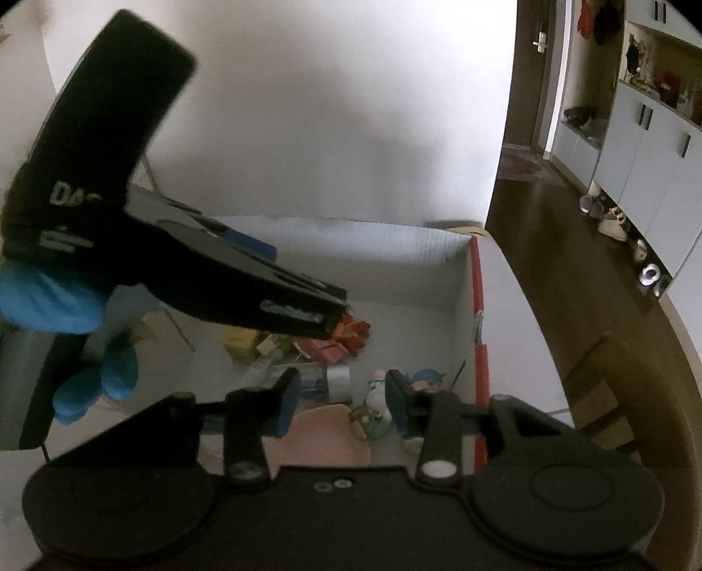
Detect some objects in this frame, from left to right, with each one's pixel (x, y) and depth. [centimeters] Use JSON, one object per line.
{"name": "yellow box", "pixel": [241, 343], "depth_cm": 28.9}
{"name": "clear plastic jar", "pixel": [321, 385], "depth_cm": 26.3}
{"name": "cartoon figurine", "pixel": [375, 418], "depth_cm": 23.6}
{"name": "white cardboard box", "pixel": [413, 285], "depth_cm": 31.8}
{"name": "doormat", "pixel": [517, 165], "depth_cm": 206.9}
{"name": "brown door", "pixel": [525, 110], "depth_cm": 203.5}
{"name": "white cabinet", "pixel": [570, 147], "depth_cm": 183.1}
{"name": "shoe", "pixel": [612, 228], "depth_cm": 146.3}

